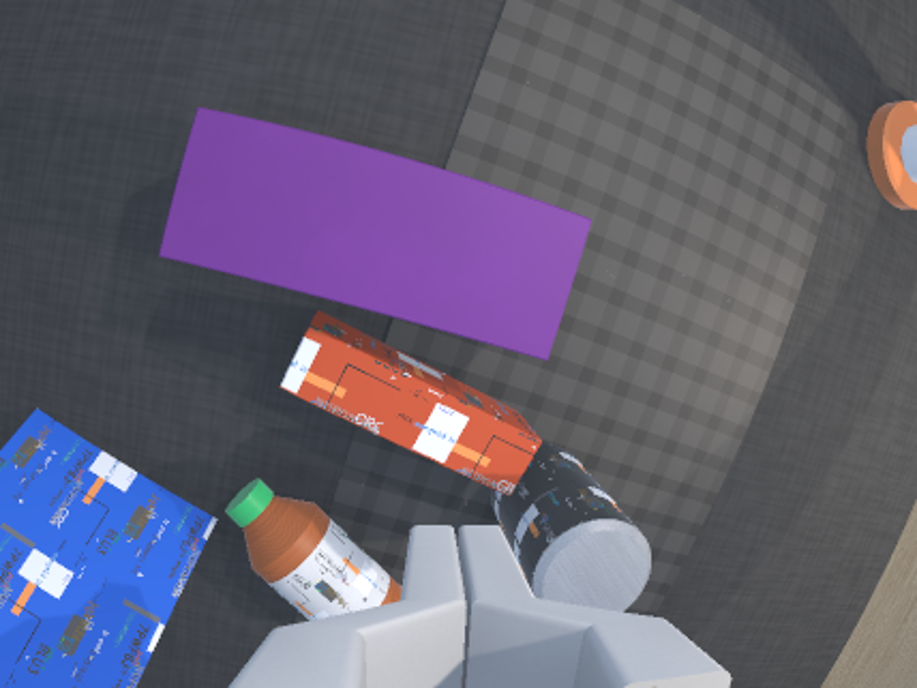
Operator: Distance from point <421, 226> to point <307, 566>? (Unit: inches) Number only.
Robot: 8
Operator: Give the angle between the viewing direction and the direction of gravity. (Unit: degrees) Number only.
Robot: 13
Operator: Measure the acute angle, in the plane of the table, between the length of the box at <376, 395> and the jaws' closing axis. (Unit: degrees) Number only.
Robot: 27
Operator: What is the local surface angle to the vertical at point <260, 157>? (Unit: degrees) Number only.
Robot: 90
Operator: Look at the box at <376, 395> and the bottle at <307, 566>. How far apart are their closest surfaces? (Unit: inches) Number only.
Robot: 3
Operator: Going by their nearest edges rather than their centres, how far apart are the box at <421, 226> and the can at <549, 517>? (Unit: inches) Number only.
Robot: 3
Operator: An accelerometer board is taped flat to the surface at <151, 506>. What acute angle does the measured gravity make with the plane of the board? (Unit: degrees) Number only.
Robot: 27
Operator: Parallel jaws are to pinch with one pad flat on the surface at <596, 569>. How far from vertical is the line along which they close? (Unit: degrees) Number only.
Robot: 0
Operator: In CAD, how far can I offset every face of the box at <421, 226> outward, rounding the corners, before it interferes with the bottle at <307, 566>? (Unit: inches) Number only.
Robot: 5
